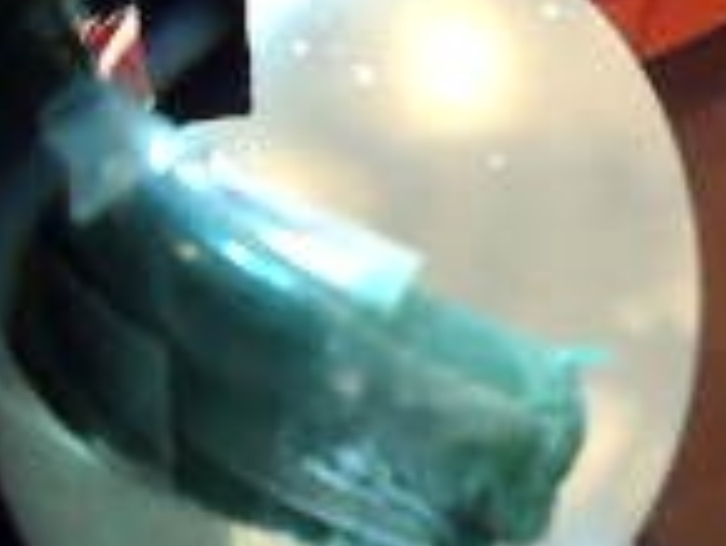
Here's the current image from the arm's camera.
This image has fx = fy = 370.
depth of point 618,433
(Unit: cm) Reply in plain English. The estimated depth of point 618,433 from the camera is 23.9cm.
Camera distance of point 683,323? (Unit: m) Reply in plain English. From the lens, point 683,323 is about 0.213m away.
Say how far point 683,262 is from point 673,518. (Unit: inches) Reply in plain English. Measured point to point, point 683,262 and point 673,518 are 41.3in apart.
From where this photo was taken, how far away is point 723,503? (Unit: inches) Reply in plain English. Point 723,503 is at a depth of 25.2in.
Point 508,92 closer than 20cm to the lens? no
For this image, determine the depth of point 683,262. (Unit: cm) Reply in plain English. The range from the camera to point 683,262 is 21.5cm.
